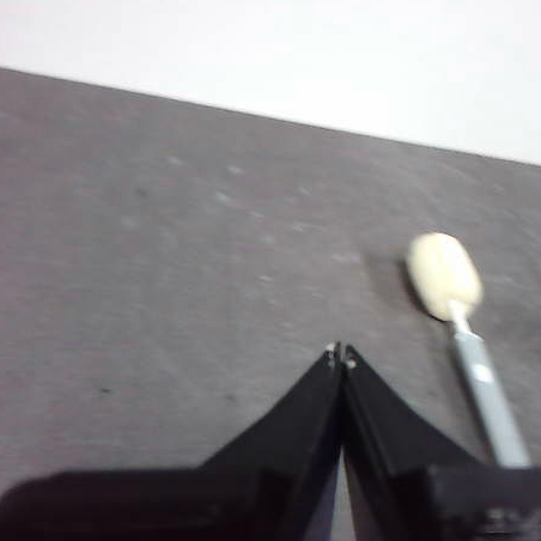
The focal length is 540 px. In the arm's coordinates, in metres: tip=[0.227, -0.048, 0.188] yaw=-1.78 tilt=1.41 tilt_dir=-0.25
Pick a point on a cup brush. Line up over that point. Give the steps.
Cup brush: pixel (466, 327)
Spot straight below the gripper: below the image
Offset right in the image ≈ 0.145 m
Offset up in the image ≈ 0.260 m
Image right, in the arm's axes = (cos(yaw), sin(yaw)) = (cos(-1.78), sin(-1.78)) = (-0.208, -0.978)
Image up, in the arm's axes = (-sin(yaw), cos(yaw)) = (0.978, -0.208)
Move = offset right * image right + offset up * image up = 0.145 * (-0.208, -0.978) + 0.260 * (0.978, -0.208) = (0.224, -0.196) m
New position = tip + move = (0.227, -0.048) + (0.224, -0.196) = (0.451, -0.244) m
Distance to move = sqrt(0.224^2 + (-0.196)^2) = 0.298 m
Lined up already (within 0.02 m)? 0.298 >= 0.02, so no
